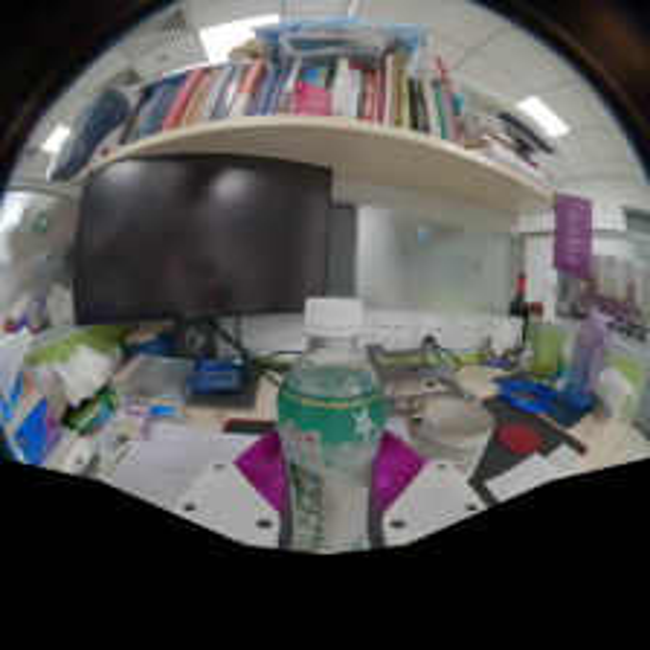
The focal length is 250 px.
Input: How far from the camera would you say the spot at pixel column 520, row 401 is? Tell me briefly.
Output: Roughly 38.6 cm.
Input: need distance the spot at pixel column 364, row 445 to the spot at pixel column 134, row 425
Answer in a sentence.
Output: It comes to 34.5 cm.
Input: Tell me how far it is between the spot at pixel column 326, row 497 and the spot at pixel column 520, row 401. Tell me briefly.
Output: Close to 49.5 cm.
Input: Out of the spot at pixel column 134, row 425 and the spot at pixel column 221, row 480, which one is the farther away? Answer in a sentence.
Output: My answer is the spot at pixel column 134, row 425.
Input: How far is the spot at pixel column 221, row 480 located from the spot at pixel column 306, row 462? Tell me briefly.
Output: approx 4.0 cm
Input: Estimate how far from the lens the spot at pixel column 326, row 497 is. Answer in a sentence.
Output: I'd say 10.7 cm.
